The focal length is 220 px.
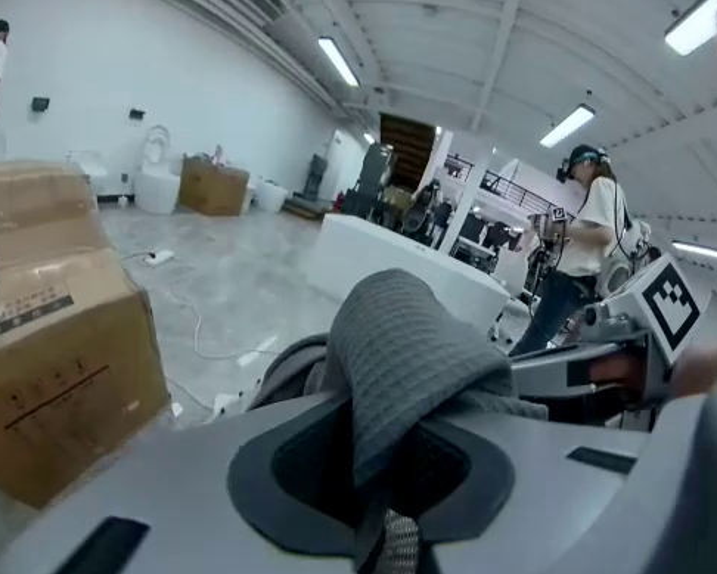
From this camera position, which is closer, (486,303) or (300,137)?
(486,303)

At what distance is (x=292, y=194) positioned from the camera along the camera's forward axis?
463.1cm

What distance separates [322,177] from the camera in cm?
499.3

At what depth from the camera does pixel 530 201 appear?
507.2 centimetres

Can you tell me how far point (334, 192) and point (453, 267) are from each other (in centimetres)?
476.7

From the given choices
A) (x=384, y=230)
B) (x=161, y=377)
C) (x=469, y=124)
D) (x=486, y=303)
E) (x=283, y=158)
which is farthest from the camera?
(x=283, y=158)

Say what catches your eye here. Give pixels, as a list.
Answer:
- ribbed cloth (404, 354)

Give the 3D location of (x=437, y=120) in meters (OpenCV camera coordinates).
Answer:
(1.412, -2.992, 3.290)

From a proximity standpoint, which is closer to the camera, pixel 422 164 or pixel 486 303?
pixel 486 303

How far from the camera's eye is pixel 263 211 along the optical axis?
3.541 metres

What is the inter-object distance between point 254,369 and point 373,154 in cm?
440.8

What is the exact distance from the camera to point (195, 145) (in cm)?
228.9

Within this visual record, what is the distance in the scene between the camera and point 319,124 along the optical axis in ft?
13.935

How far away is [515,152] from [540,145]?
0.594 meters

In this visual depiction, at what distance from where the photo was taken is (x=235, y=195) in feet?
8.522

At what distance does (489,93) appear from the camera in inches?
79.68

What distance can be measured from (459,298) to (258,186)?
374.8cm

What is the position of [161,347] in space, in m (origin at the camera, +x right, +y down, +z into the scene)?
(-0.792, 0.247, 0.710)
